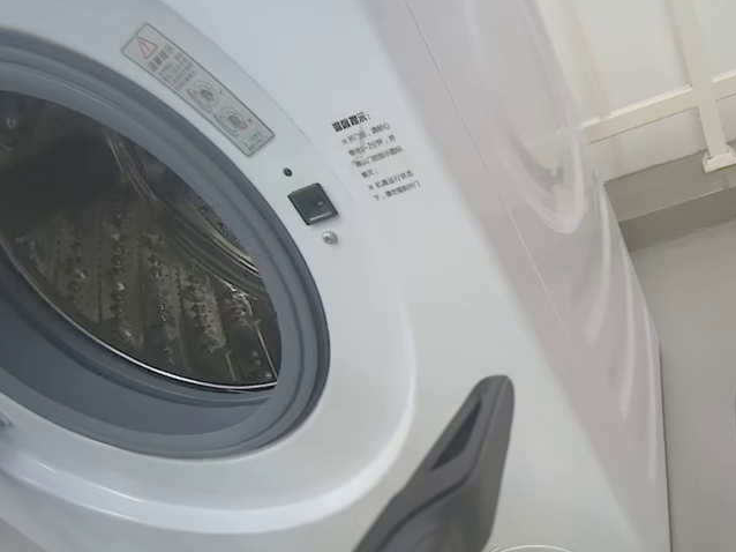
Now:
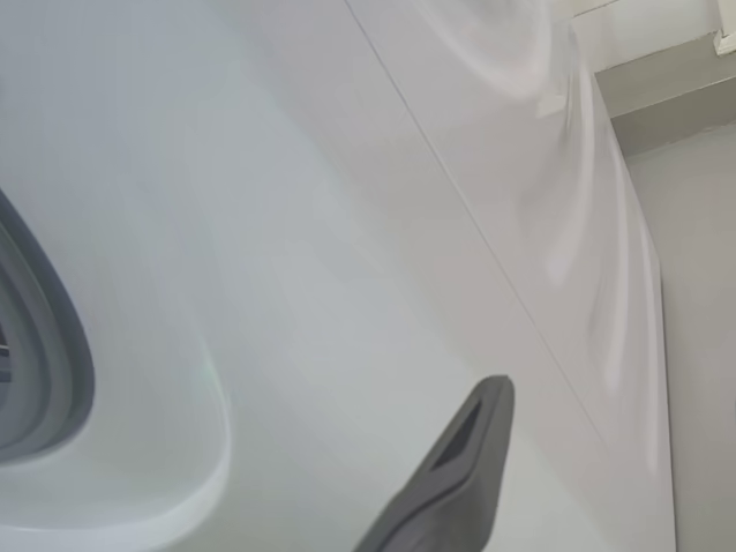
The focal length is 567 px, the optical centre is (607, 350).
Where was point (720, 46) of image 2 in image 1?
[707, 165]
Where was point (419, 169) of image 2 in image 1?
[531, 283]
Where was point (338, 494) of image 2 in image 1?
hidden
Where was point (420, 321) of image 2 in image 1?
[530, 359]
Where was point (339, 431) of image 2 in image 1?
hidden
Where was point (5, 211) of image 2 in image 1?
[311, 300]
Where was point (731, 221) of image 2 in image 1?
[716, 303]
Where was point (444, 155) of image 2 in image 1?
[540, 275]
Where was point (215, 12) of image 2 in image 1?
[468, 226]
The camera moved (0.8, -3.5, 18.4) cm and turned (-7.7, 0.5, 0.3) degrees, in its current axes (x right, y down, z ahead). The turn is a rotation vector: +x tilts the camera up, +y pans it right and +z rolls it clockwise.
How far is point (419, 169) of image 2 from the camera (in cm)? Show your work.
In image 1: (531, 283)
Lens distortion: small
Without the rotation = (531, 283) rotated by (7.7, -0.5, -0.3) degrees = (523, 204)
Shift in x = 523 - 419 = 104 px
Pixels from centre = 523 - 607 = -84 px
Depth = (focal length * move right - pixels from centre * move ahead) / shift = (567 * 0.8 - (-84) * 18.4) / 104 = (453.6 - (-1545.6)) / 104 = 1999.2 / 104 = 19.2 cm
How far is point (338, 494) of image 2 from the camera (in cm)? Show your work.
In image 1: hidden, so can't triangulate
Depth ~ 27.4 cm
